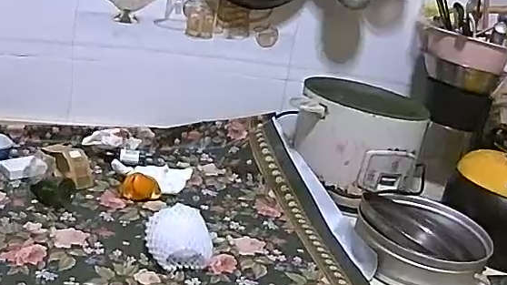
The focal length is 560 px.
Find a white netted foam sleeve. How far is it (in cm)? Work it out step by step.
Location: (177, 235)
Edges: (144, 237), (213, 237)
Size in the image = 213 - 144 = 69 px
True size ~ 9.2 cm
Depth = focal length * true size / size in the image = 560 * 9.2 / 69 = 74.7 cm
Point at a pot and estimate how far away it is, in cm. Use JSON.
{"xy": [502, 196], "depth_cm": 83.5}
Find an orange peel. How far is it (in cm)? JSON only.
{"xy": [141, 186], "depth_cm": 88.3}
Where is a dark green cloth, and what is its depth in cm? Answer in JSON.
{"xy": [40, 269], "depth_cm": 67.4}
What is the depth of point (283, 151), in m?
1.019
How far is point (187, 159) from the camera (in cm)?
107.6
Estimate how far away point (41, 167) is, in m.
0.927
